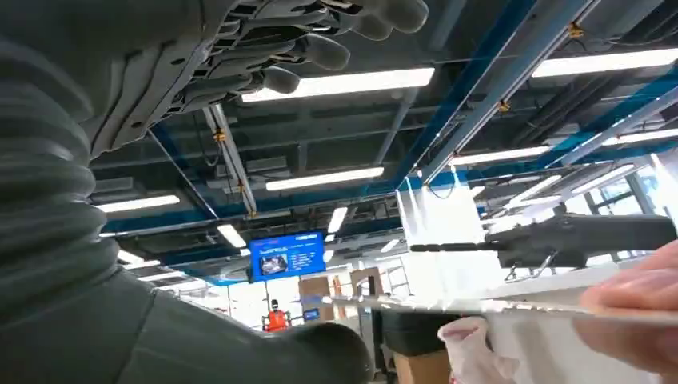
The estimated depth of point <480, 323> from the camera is 682 mm.
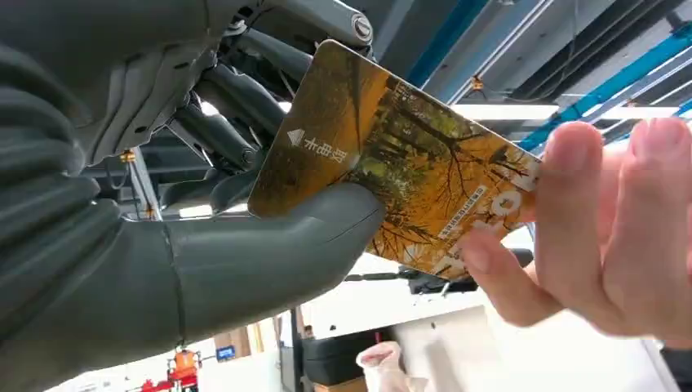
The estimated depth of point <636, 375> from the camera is 383 mm.
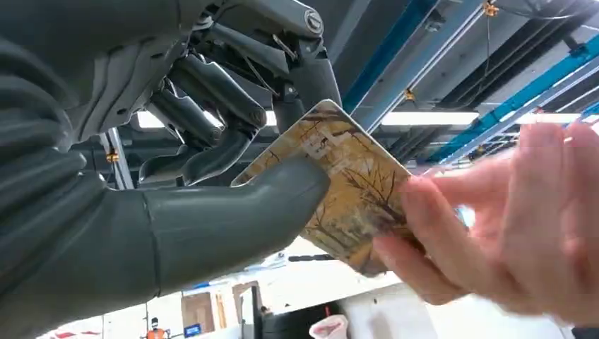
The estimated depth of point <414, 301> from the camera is 675 mm.
